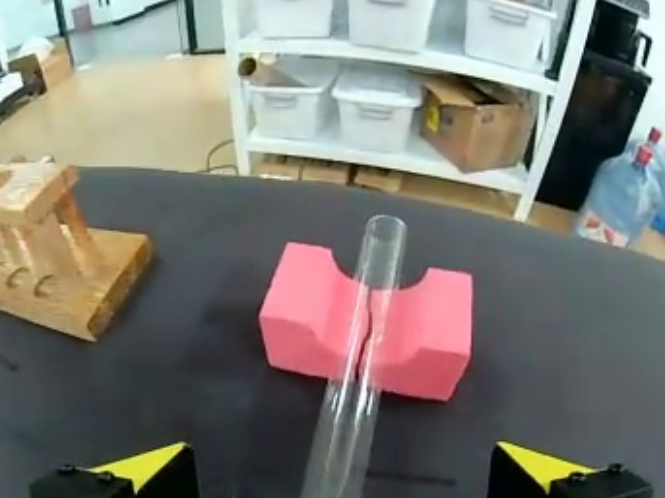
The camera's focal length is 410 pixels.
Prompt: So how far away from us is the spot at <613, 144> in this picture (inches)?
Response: About 51.7 in from the camera.

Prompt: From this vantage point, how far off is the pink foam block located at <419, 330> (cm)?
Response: Maybe 14.8 cm.

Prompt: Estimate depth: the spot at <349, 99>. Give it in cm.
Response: 136.7 cm or so.

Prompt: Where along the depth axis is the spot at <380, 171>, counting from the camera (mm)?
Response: The depth is 1621 mm.

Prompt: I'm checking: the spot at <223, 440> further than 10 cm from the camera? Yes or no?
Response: yes

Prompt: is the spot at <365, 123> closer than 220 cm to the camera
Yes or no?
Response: yes

